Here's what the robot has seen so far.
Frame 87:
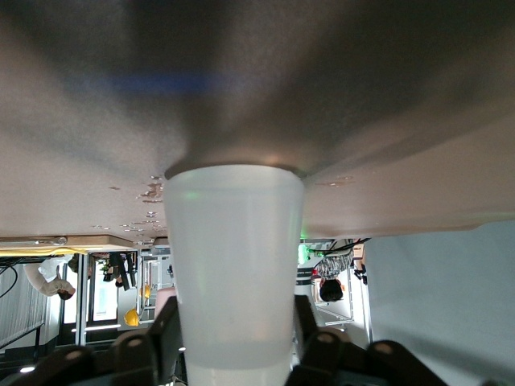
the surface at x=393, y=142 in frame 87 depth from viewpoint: 11.4 centimetres
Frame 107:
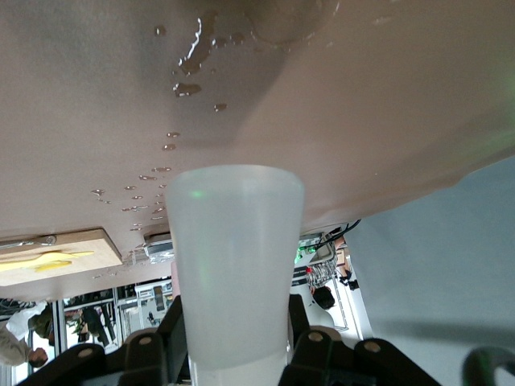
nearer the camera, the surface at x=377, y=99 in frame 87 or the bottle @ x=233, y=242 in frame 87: The surface at x=377, y=99 in frame 87
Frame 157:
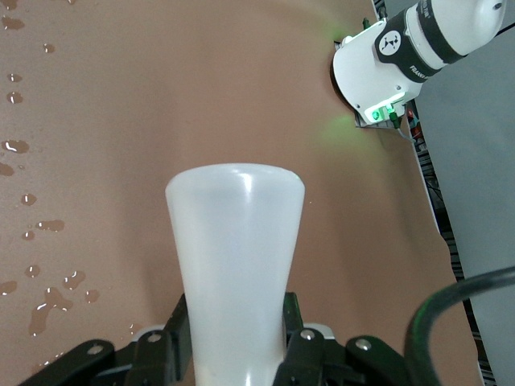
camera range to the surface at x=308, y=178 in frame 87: 16.6 centimetres
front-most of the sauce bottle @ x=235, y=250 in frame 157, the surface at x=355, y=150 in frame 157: The sauce bottle @ x=235, y=250 in frame 157
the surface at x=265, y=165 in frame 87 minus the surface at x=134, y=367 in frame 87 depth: 4.0 centimetres
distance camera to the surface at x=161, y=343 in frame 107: 11.3 centimetres
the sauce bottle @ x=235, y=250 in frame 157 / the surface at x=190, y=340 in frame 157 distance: 5.0 centimetres
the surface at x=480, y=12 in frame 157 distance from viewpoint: 41.9 centimetres
